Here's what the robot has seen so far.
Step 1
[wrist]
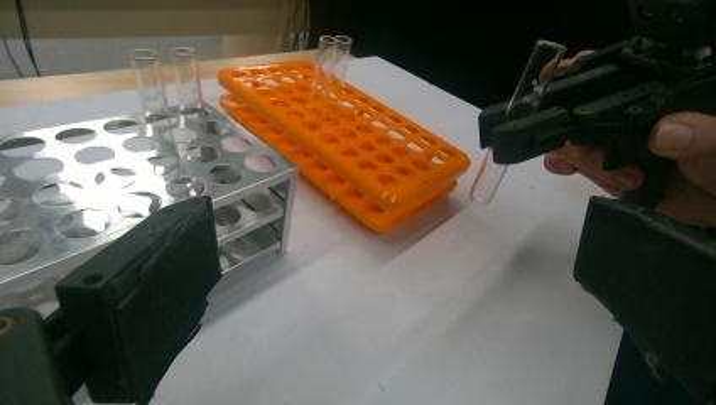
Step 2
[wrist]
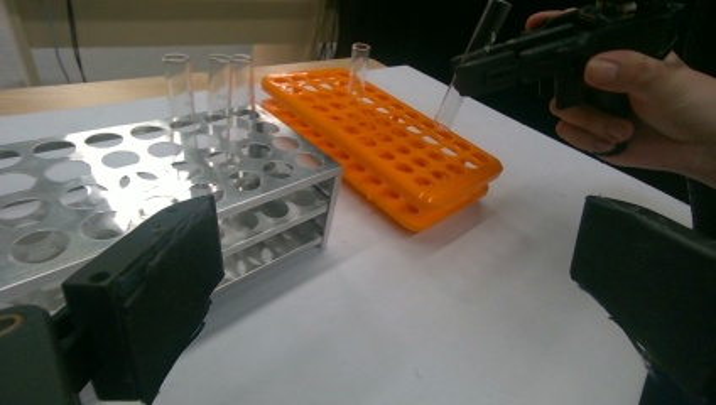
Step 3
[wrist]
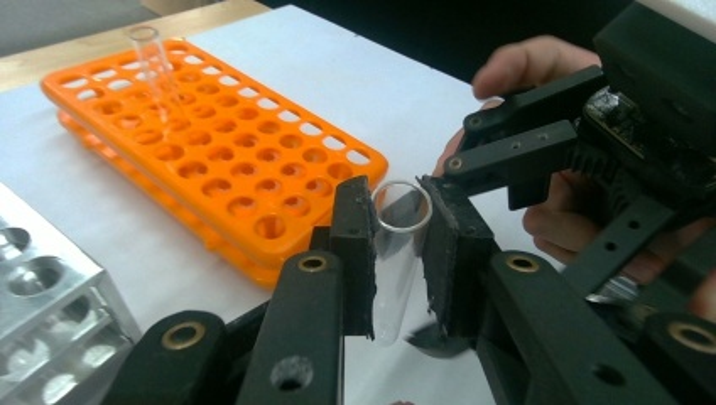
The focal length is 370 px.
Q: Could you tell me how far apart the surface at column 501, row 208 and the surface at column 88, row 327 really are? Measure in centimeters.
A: 29.9 centimeters
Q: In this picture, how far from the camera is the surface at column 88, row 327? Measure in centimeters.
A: 16.2 centimeters
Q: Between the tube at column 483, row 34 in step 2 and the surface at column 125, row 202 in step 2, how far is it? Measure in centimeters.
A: 23.8 centimeters
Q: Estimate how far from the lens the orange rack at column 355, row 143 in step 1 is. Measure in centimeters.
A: 31.5 centimeters
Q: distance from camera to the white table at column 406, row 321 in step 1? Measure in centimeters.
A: 24.4 centimeters
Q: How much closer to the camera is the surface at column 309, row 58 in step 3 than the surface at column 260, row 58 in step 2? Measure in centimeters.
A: 139.6 centimeters
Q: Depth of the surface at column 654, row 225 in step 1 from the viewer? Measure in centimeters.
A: 7.2 centimeters
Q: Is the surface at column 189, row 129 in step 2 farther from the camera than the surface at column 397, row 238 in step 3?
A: Yes
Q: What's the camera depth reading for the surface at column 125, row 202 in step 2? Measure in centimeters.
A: 17.4 centimeters
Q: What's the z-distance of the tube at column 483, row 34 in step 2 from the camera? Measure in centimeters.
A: 24.7 centimeters
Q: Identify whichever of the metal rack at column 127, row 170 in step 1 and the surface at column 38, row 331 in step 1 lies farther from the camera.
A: The metal rack at column 127, row 170 in step 1
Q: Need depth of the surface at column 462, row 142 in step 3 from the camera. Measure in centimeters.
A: 16.5 centimeters
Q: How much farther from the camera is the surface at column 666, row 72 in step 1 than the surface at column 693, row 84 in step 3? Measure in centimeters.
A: 9.0 centimeters
